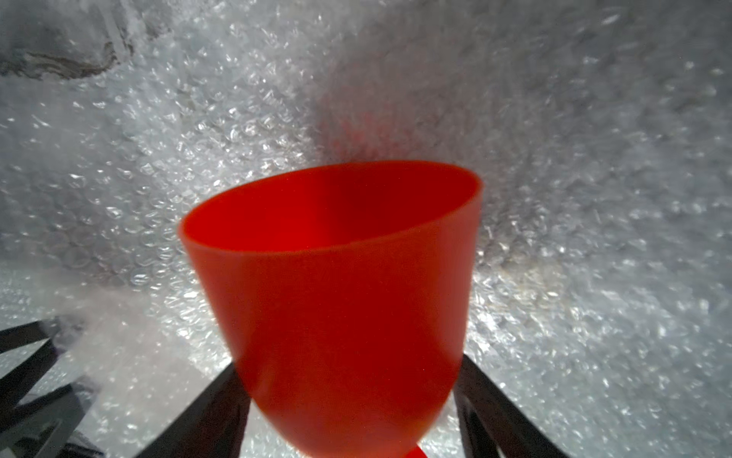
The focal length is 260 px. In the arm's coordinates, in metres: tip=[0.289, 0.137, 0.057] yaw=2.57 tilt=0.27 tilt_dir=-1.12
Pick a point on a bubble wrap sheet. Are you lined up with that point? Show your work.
Bubble wrap sheet: at (575, 97)
Where the gripper would land: (380, 295)
Offset right in the picture ~ 0.069 m
Offset up in the picture ~ 0.090 m
Picture right, in the arm's axes = (cos(yaw), sin(yaw)) = (cos(2.57), sin(2.57)) = (-0.841, 0.541)
Picture up, in the arm's axes = (-sin(yaw), cos(yaw)) = (-0.541, -0.841)
Move = offset right * picture right + offset up * picture up = 0.069 * (-0.841, 0.541) + 0.090 * (-0.541, -0.841) = (-0.107, -0.038) m
Goal = tip + move = (0.289, 0.137) + (-0.107, -0.038) = (0.182, 0.099) m
Distance to move = sqrt((-0.107)**2 + (-0.038)**2) = 0.114 m
Lined up (within 0.02 m)? 0.114 >= 0.02, so no
